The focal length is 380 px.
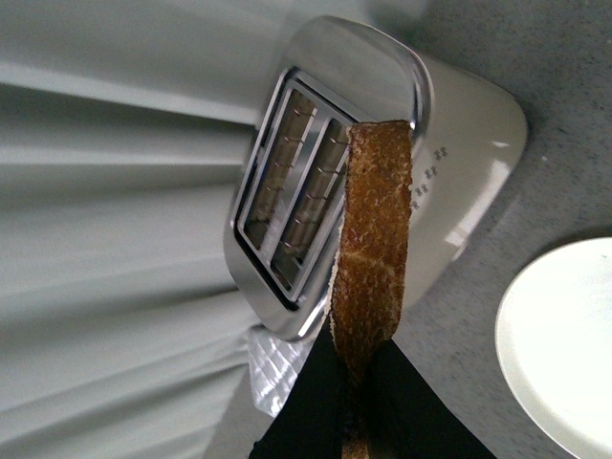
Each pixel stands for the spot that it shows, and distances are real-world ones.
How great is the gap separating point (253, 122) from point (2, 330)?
1.139 ft

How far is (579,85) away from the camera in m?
0.303

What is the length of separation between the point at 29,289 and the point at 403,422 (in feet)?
1.369

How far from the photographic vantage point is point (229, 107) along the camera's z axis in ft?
1.227

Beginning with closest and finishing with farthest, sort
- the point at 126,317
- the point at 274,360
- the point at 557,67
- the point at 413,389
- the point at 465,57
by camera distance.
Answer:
1. the point at 413,389
2. the point at 557,67
3. the point at 465,57
4. the point at 126,317
5. the point at 274,360

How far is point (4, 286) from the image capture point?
0.343 metres

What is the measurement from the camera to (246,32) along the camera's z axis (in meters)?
0.372

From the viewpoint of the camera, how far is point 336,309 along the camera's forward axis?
0.083 metres

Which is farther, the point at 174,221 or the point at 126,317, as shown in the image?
the point at 126,317

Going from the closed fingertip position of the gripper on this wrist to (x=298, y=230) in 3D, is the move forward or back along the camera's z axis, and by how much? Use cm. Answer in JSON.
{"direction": "forward", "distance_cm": 19.9}

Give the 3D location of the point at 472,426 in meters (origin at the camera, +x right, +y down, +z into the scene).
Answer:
(0.173, 0.200, 0.392)

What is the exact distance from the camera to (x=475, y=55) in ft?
1.195

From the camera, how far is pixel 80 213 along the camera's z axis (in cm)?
35.3

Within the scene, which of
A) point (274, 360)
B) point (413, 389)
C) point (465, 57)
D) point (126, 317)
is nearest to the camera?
point (413, 389)

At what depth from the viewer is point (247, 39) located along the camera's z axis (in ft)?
1.231

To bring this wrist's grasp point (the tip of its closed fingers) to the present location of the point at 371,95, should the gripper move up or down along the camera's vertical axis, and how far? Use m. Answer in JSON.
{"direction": "up", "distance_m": 0.109}

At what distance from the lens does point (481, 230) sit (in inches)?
14.61

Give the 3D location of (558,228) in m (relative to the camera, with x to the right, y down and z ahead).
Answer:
(0.215, -0.005, 0.321)

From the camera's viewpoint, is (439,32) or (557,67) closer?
(557,67)

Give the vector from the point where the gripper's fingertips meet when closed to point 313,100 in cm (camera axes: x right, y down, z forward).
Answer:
(-0.3, -11.8, 17.3)

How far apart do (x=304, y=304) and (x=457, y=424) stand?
0.240 meters

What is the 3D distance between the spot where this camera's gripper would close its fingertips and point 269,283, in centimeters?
23.8

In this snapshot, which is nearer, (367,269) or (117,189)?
(367,269)

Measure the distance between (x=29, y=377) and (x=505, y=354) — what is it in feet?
1.657

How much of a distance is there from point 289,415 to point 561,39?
0.377m

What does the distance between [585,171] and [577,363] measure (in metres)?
0.159

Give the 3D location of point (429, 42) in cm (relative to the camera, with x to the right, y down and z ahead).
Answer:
(13.1, -20.4, 40.1)
